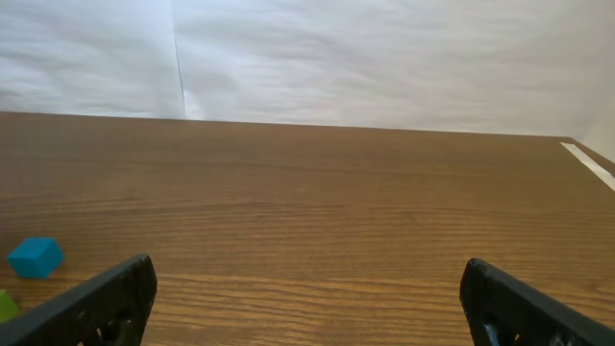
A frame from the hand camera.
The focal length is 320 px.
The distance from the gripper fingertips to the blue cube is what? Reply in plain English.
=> The blue cube lies roughly 0.317m from the fingertips.
